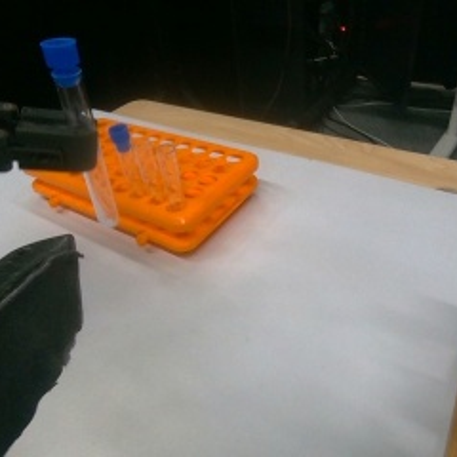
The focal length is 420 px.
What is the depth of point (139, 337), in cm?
31.0
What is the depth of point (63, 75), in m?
0.20
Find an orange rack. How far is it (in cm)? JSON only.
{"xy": [162, 223], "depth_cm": 35.2}
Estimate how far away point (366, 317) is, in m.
0.30
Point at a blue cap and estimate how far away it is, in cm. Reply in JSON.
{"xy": [59, 50], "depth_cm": 19.5}
